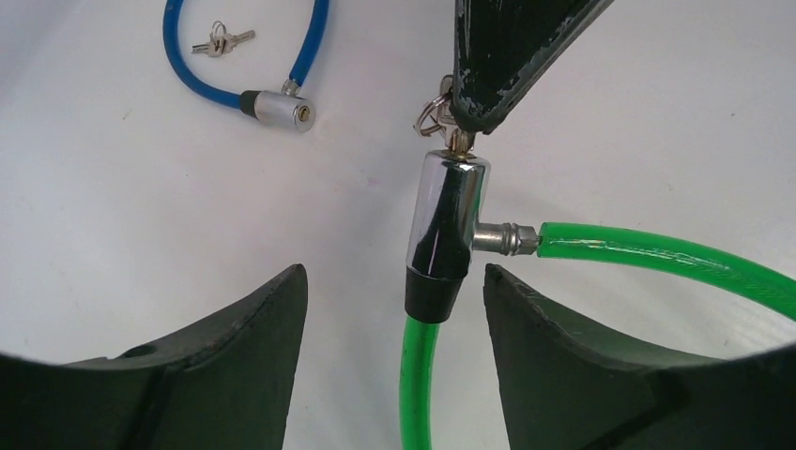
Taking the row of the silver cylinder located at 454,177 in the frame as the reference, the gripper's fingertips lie below it.
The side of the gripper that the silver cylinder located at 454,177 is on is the right.
